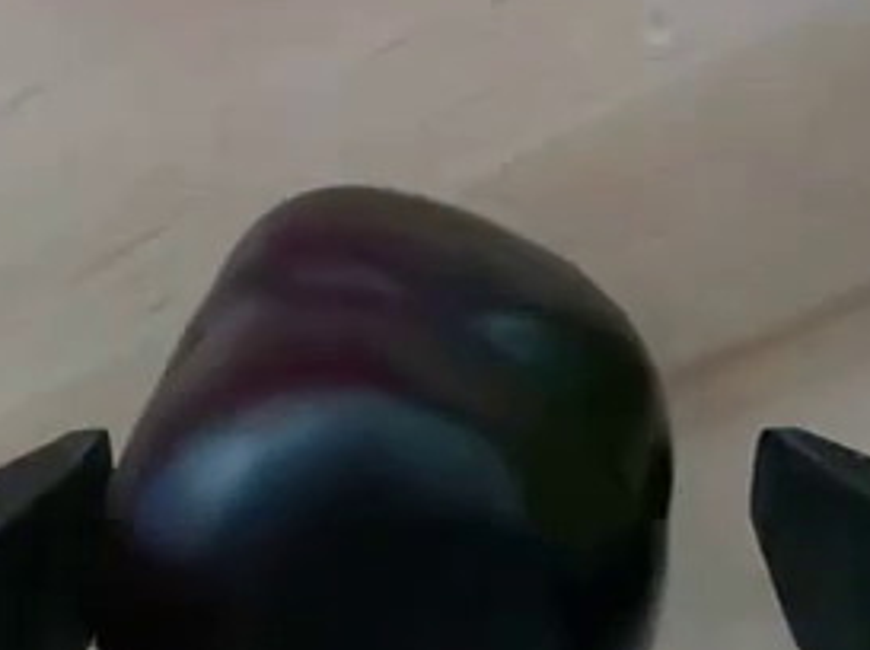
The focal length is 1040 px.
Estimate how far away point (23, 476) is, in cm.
9.1
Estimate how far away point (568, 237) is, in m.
0.122
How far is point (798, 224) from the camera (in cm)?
11.8
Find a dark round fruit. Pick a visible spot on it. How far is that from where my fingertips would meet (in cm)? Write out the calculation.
Where the fingertips would meet: at (441, 467), depth: about 11.0 cm
Dark round fruit: at (387, 540), depth: about 7.7 cm
Ahead = object depth - fingertip depth = 7.7 - 11.0 = -3.3 cm
Right of the fingertips: about -0.7 cm
Down from the fingertips: about 0.0 cm
Straight-line distance = sqrt(ahead^2 + right^2 + down^2) = sqrt((-3.3)^2 + (-0.7)^2 + 0.0^2) = 3.4 cm
